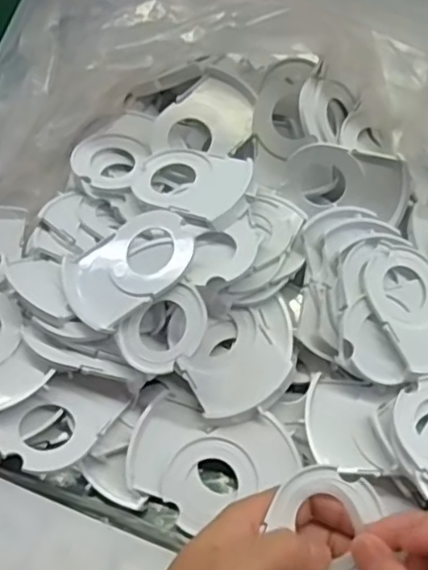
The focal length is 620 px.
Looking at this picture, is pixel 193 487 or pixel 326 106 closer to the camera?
pixel 193 487

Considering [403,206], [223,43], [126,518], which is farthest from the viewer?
[223,43]

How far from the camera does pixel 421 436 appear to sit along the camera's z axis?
1.087 ft

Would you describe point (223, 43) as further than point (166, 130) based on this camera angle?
Yes

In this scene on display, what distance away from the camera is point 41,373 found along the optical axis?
14.10 inches

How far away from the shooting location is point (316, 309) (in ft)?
1.225

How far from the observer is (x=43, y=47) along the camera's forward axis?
43.8 cm

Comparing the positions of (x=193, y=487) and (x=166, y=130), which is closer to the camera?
(x=193, y=487)

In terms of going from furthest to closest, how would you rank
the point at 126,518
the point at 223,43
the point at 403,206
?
the point at 223,43 > the point at 403,206 > the point at 126,518

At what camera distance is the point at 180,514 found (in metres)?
0.343

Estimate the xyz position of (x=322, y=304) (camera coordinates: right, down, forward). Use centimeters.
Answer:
(6.5, 1.2, 37.2)

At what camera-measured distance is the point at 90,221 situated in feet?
1.329

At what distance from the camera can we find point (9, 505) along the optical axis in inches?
13.52

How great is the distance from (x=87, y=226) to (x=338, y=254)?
0.161 metres

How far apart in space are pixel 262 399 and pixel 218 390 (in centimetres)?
2.6

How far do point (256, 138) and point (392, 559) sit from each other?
26.7 cm

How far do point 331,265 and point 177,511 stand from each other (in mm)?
166

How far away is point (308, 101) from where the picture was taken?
38.6 cm

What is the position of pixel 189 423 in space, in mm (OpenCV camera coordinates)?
(-14, 81, 364)

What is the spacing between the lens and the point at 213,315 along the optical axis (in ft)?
1.239

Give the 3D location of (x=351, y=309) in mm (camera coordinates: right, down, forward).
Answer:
(79, 14, 356)

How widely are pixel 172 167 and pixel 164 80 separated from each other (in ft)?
0.241

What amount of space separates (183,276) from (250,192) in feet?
0.241
